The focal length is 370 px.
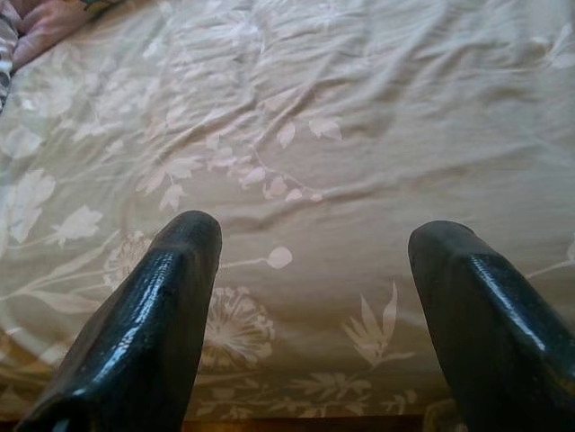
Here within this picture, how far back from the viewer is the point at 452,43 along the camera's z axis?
0.40 meters

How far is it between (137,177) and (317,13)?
1.066 feet

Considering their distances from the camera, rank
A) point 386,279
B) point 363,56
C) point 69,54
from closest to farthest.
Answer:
point 386,279 < point 363,56 < point 69,54

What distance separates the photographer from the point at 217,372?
31.5 centimetres

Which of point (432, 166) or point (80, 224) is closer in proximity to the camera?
point (432, 166)

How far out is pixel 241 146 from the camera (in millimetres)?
388

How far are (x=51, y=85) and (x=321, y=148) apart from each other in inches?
17.12

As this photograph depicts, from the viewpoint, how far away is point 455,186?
0.31 meters

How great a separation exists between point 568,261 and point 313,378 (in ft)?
0.74

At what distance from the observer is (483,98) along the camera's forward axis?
13.81 inches

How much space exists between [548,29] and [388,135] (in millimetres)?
215

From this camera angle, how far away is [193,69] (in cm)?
48.1

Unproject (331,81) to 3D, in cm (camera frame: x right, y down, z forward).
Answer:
(5.1, -15.2, 41.0)

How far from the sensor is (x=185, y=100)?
17.67 inches

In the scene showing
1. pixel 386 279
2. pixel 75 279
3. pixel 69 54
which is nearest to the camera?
pixel 386 279

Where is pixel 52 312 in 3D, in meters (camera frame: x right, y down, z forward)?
(-0.219, 0.091, 0.336)

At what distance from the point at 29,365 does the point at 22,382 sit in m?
0.03

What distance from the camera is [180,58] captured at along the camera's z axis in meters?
0.50

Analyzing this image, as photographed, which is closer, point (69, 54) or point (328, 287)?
point (328, 287)

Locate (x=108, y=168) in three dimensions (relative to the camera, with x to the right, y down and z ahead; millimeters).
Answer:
(-205, -54, 413)

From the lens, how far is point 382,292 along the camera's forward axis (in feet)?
0.94

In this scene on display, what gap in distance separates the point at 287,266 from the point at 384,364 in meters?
0.11
